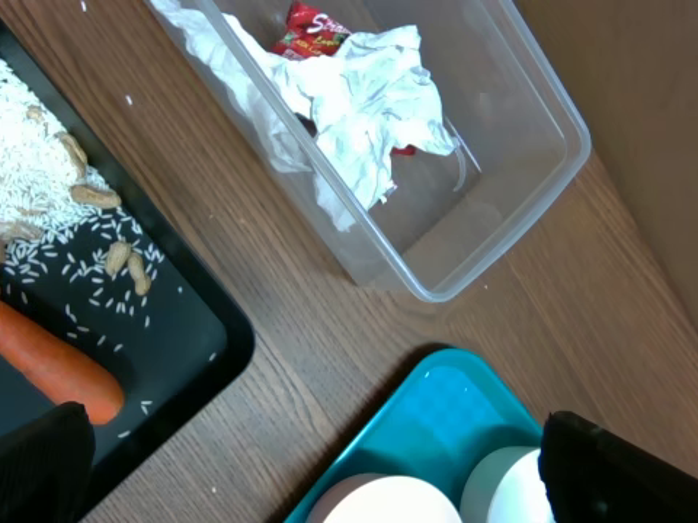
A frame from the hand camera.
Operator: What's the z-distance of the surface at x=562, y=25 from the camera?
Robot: 45.2cm
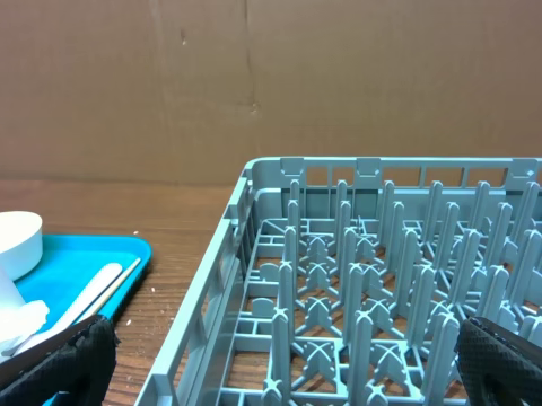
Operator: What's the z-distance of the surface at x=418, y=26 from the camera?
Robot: 49.4cm
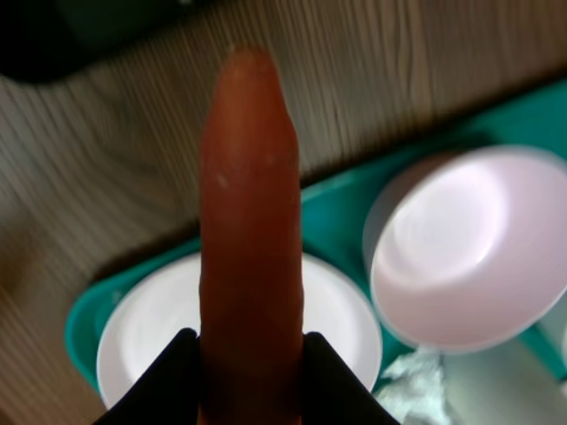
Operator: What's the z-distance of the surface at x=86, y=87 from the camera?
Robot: 18.9cm
